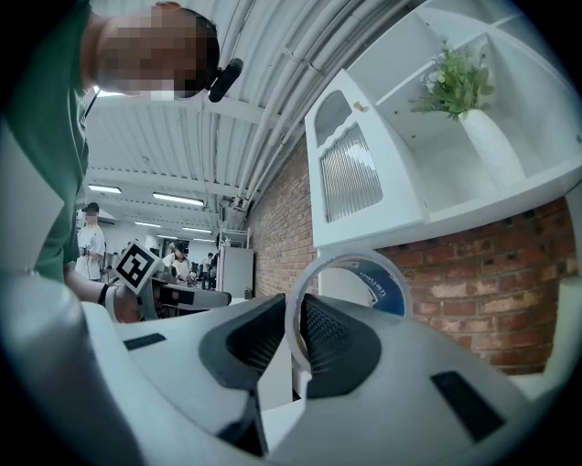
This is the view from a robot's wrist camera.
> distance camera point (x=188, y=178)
roughly 2.52 m
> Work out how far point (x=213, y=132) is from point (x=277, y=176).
roughly 1.16 m
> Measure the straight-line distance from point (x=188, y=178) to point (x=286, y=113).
roughly 2.66 m
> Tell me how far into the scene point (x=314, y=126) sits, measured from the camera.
roughly 0.50 m
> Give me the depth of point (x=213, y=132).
roughly 1.57 m
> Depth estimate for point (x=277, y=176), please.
roughly 1.92 m
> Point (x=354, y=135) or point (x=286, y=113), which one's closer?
point (x=354, y=135)
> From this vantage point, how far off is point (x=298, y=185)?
roughly 1.29 m
